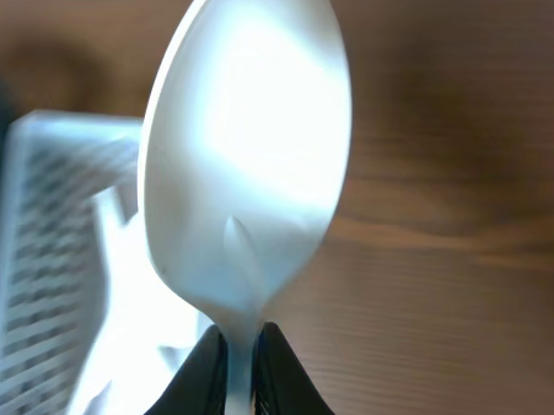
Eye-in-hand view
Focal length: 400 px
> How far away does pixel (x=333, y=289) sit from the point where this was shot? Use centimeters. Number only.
27.8
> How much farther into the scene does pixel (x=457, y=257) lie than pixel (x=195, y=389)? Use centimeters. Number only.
21.5
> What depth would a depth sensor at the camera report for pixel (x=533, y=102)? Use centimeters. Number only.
28.7
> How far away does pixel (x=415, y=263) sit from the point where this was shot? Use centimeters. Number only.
27.9
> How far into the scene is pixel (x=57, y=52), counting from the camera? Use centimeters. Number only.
29.6
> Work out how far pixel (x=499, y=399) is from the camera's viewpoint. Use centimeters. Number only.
27.1
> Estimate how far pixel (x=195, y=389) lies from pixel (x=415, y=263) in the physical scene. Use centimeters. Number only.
24.0
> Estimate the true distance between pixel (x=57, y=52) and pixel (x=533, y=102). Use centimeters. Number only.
35.0
